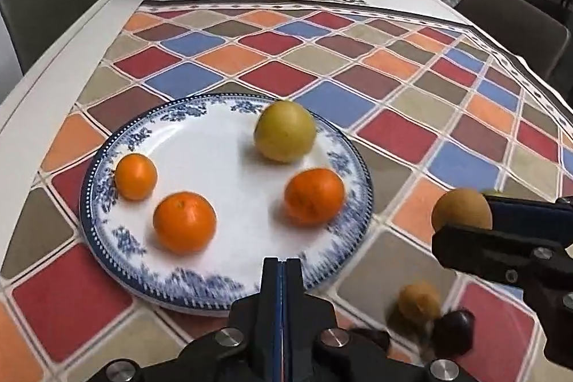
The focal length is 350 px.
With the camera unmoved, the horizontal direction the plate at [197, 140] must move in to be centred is right.
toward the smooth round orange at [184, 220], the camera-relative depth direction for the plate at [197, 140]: closer
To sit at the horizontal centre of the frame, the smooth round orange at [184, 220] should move right.
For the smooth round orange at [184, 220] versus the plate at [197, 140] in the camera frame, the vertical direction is down.
